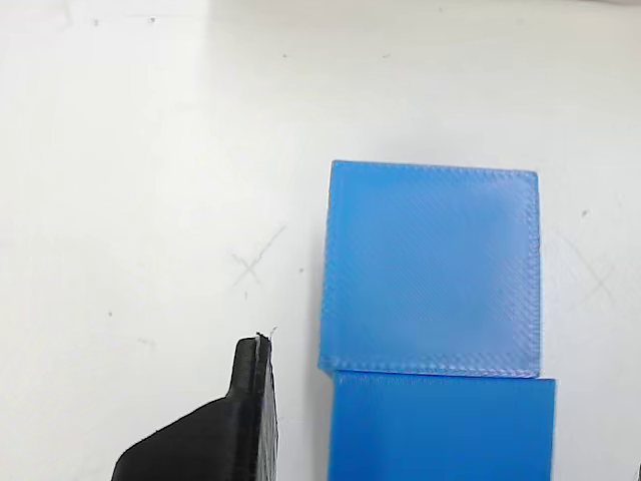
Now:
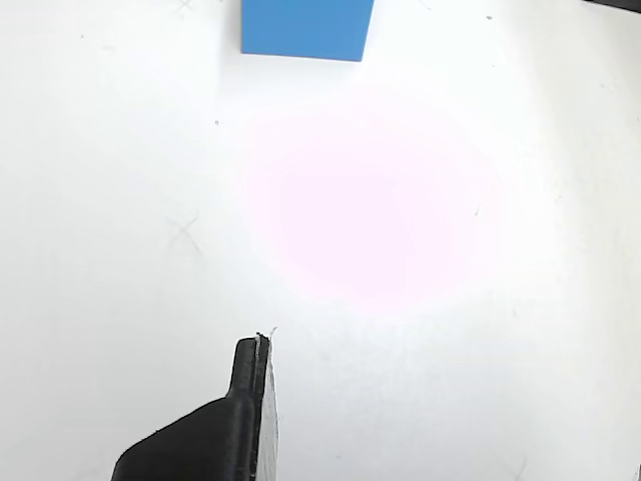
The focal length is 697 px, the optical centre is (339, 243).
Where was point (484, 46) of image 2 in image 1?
out of view
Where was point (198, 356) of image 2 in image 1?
out of view
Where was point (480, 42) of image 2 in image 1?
out of view
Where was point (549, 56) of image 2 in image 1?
out of view
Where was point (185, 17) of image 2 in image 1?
[267, 290]
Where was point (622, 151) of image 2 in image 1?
out of view
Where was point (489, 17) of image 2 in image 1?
out of view
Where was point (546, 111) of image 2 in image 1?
out of view
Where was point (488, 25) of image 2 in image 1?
out of view
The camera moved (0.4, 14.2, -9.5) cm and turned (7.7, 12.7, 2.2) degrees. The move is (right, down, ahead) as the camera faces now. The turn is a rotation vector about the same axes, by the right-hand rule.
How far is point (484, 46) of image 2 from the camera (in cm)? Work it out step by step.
In image 1: out of view, so can't triangulate
Depth ≈ 30.0 cm
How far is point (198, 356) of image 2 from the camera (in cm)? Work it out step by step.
In image 1: out of view, so can't triangulate
Depth ≈ 22.5 cm
